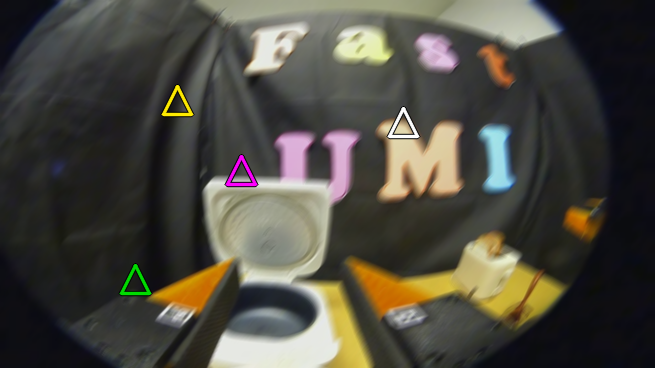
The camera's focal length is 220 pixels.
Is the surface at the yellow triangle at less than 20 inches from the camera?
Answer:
no
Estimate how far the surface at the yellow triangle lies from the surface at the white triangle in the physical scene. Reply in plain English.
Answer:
Going straight from the surface at the white triangle to the surface at the yellow triangle covers 34.0 inches.
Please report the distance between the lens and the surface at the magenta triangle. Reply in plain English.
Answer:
The surface at the magenta triangle lies at roughly 31.7 inches from the camera.
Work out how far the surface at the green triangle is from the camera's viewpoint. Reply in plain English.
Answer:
Seen from the camera, the surface at the green triangle lies at a depth of 16.1 inches.
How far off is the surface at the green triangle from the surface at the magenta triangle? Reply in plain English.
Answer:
From the surface at the magenta triangle to the surface at the green triangle it is 25.6 inches.
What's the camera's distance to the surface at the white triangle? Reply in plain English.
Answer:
In this image, the depth of the surface at the white triangle is roughly 27.9 inches.
